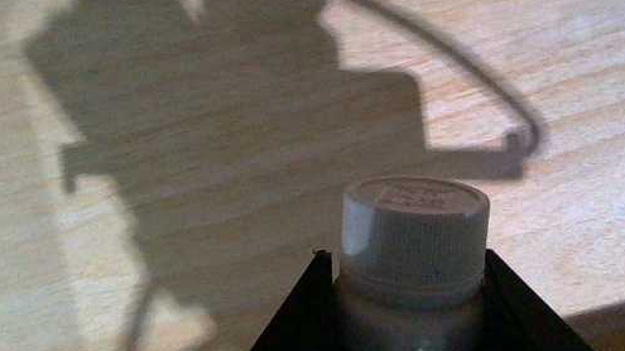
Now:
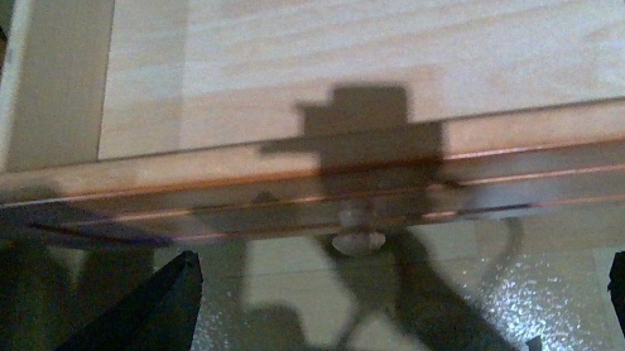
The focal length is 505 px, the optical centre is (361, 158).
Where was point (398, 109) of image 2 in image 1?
hidden
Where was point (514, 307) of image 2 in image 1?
out of view
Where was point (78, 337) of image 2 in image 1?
on the gripper
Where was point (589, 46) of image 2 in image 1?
out of view
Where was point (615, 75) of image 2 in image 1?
out of view
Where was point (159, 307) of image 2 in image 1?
on the gripper
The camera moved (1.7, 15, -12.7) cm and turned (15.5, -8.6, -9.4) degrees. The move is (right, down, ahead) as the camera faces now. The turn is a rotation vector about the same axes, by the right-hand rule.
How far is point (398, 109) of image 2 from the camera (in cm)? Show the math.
Match in image 1: hidden, so can't triangulate
Estimated depth: about 29.5 cm
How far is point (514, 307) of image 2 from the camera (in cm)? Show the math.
Match in image 1: out of view, so can't triangulate
Estimated depth: about 46.1 cm
